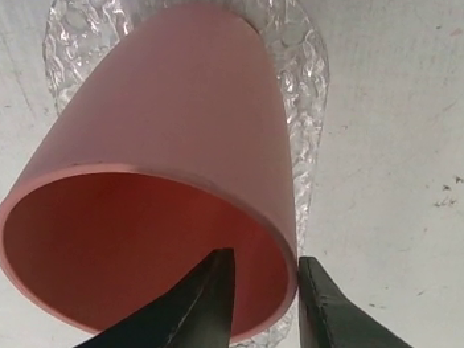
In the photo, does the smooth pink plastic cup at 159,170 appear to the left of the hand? yes
